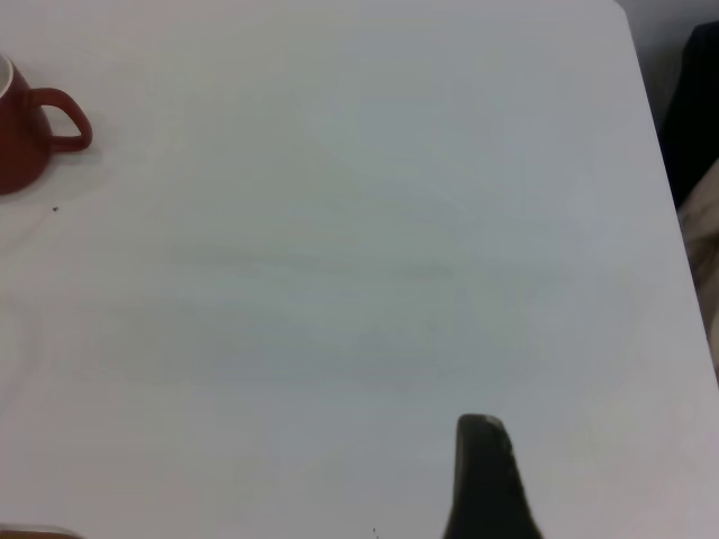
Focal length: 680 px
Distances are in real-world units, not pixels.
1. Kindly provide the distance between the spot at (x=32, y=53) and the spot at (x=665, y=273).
About 54.5 cm
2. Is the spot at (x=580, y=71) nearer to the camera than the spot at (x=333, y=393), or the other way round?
The spot at (x=333, y=393)
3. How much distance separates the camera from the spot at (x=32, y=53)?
About 58.6 cm
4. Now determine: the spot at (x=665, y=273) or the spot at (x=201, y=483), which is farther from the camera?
The spot at (x=665, y=273)
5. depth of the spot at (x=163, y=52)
About 59.7 cm
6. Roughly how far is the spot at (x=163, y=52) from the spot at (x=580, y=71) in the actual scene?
About 37.0 cm
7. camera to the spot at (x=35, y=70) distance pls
About 57.7 cm
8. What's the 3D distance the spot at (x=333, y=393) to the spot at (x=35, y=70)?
About 37.7 cm
